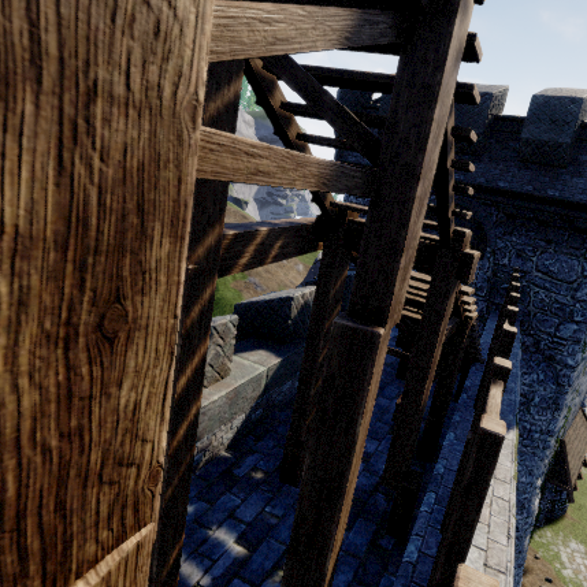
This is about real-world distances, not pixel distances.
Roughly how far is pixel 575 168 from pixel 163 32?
45.3 feet

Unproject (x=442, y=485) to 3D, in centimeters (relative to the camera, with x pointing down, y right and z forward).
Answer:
(228, 179, 508)

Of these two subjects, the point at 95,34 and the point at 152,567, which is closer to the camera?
the point at 95,34

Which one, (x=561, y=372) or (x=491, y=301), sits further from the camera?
(x=491, y=301)

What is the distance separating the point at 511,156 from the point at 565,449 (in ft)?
36.3

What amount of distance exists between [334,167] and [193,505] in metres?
5.22

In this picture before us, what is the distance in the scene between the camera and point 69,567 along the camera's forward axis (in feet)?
2.65

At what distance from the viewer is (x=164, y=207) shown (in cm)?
76

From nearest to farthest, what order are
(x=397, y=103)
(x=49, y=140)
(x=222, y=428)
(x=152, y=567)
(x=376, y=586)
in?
(x=49, y=140), (x=397, y=103), (x=152, y=567), (x=376, y=586), (x=222, y=428)

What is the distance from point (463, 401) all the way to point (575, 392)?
10.4 m

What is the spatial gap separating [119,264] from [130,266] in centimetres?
2

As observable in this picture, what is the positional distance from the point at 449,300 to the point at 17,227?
4.64 m

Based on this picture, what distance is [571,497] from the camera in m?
14.8

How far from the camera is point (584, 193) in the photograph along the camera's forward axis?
11266mm

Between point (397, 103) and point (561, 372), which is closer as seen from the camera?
point (397, 103)

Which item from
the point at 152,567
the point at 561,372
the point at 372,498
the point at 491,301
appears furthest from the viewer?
the point at 491,301

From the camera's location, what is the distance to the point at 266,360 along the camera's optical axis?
7618 millimetres

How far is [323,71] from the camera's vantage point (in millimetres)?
3042

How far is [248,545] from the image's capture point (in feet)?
17.3

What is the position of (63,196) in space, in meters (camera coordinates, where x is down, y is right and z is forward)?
(-0.13, -0.29, 0.60)

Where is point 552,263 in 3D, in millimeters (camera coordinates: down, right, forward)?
(-920, 7879, 12429)

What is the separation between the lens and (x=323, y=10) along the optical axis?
1.45 metres

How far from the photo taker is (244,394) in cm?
690
